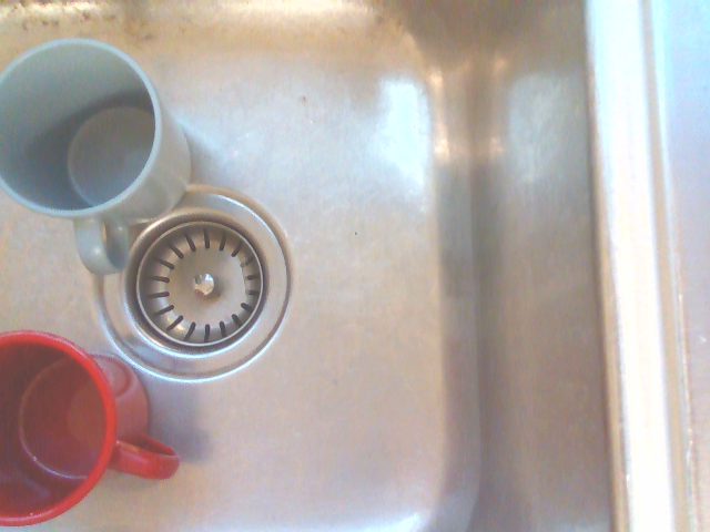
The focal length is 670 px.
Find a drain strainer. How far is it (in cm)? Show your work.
Position in the image: (201, 274)
Edges: (137, 284), (263, 284)
Apparent size = 263 − 137 = 126 px
Actual size ≈ 7.6 cm
Depth = focal length × actual size / apparent size = 670 × 7.6 / 126 = 40.4 cm
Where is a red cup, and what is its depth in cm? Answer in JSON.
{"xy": [72, 405], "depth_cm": 38.5}
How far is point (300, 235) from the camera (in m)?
0.408
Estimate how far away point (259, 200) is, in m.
0.409
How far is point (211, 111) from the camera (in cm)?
41.1
